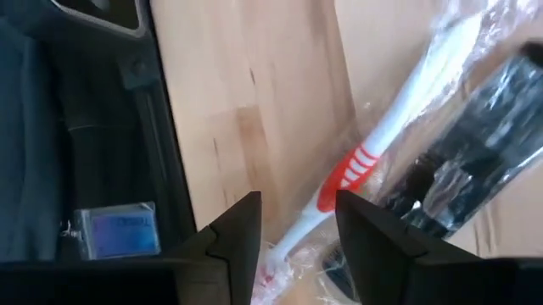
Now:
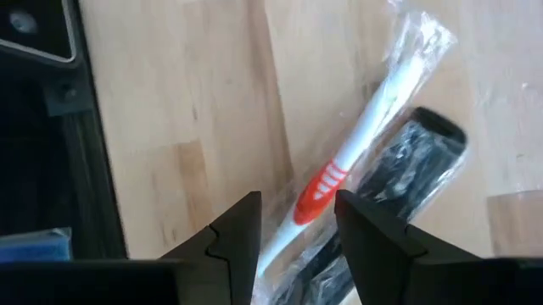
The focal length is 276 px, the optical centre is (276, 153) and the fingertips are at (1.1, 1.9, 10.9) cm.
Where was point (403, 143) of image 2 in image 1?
[499, 85]
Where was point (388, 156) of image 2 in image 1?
[477, 101]
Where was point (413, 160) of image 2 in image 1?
[513, 107]
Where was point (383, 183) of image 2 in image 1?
[469, 137]
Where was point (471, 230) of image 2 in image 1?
out of view
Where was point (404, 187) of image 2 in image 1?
[498, 142]
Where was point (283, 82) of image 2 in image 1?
[347, 35]
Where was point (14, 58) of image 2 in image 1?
[94, 31]
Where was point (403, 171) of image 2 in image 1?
[497, 121]
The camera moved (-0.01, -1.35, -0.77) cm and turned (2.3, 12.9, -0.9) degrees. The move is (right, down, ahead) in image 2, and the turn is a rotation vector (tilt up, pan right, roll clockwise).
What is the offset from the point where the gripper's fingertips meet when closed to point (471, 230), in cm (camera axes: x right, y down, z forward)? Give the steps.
Same point in image 1: out of view, so can't triangulate
Estimated depth ~ 13.7 cm
Right of the camera = (x - centre x) * depth / focal length = (471 - 276) * 13.7 / 276 = 9.7 cm
Down from the camera = (y - centre y) * depth / focal length = (230 - 153) * 13.7 / 276 = 3.8 cm
Offset = (right, down, depth) - fingertips = (9.7, 3.8, 13.7) - (1.1, 1.9, 10.9) = (8.6, 1.9, 2.8) cm
Is that point where the fingertips would close? no
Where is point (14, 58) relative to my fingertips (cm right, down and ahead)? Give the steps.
Same point in image 1: (94, 31)
Lens distortion: small
Without the rotation = (94, 31) rotated by (-2.3, -12.9, 0.9) degrees = (-5, 17)
Parallax in y = 17 - 58 = -41 px
Pixels from centre = 17 - 153 = -136 px
Depth = (focal length * move down - pixels from centre * move ahead) / parallax = (276 * (-1.35) - (-136) * (-0.77)) / (-41) = (-372.6 - 104.72) / (-41) = -477.32 / (-41) = 11.6 cm
Right of the camera ~ -11.2 cm
Down from the camera ~ -4.1 cm
Offset = (right, down, depth) - fingertips = (-11.2, -4.1, 11.6) - (1.1, 1.9, 10.9) = (-12.3, -6.0, 0.7) cm
Is that point where the fingertips would close? no
